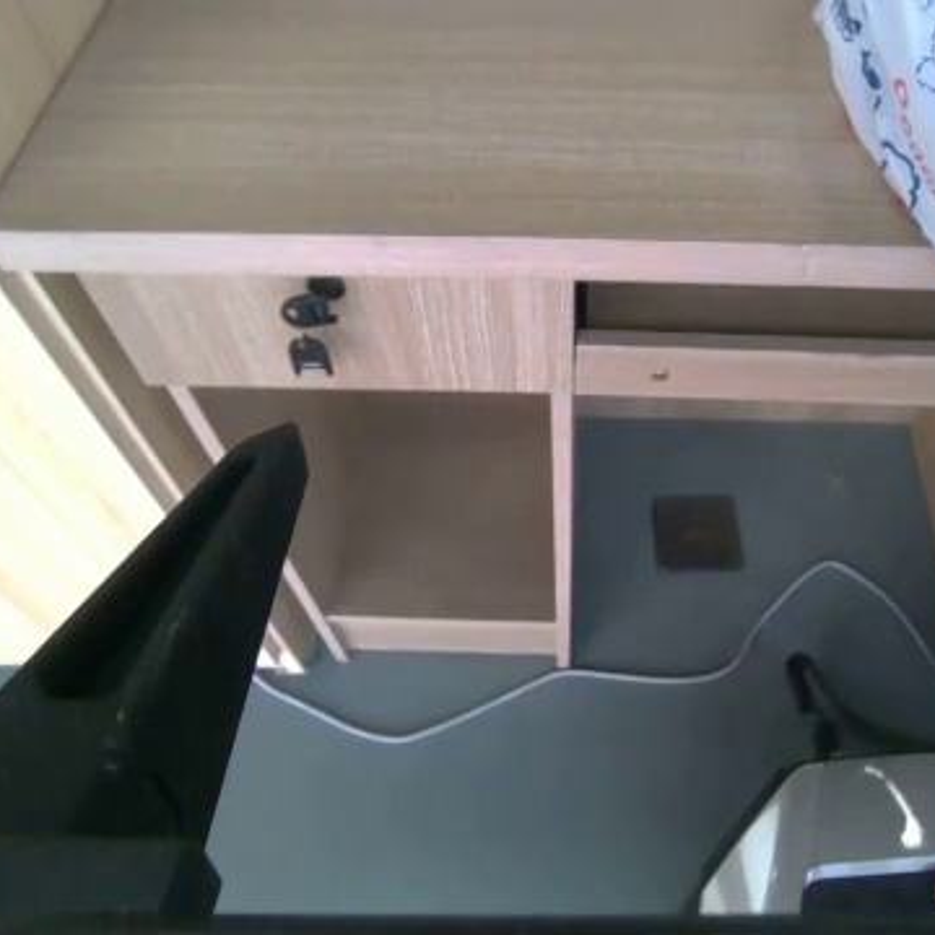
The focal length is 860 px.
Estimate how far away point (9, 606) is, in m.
0.87
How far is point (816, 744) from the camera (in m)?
0.99
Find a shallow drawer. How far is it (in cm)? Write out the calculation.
Position in the image: (429, 333)
Edge pixels: (112, 329), (566, 337)
Size in the image = √((566 − 112)² + (337 − 329)²) = 454 px
Physical size ≈ 28.0 cm
Depth = focal length × physical size ÷ size in the image = 860 × 28.0 ÷ 454 = 53.0 cm
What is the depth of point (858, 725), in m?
1.00
